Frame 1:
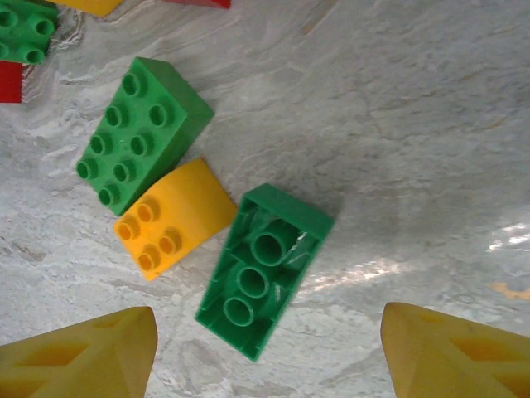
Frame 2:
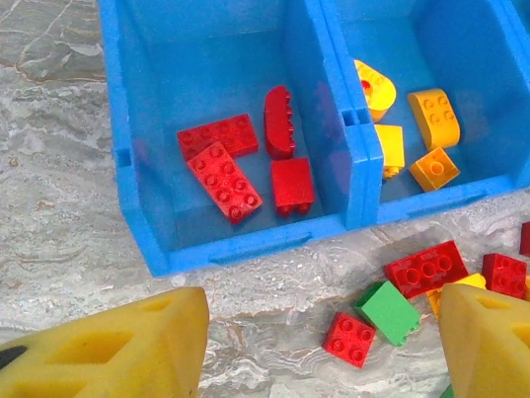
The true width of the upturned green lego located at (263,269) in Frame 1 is 1.2 in.
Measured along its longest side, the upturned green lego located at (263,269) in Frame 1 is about 2.6 in.
